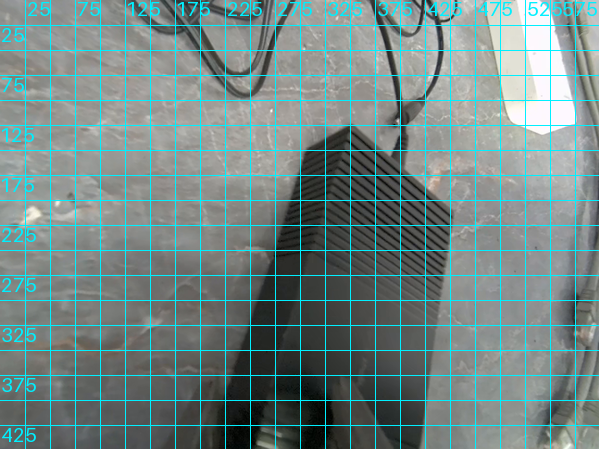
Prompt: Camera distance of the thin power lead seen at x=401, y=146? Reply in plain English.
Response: Roughly 17.1cm.

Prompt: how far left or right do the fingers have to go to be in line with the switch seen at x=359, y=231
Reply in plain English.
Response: Approximately 3.3cm to the right.

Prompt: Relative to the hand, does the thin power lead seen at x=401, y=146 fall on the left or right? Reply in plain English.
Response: I'd say right.

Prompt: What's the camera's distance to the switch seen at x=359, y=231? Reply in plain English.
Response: Roughly 11.2cm.

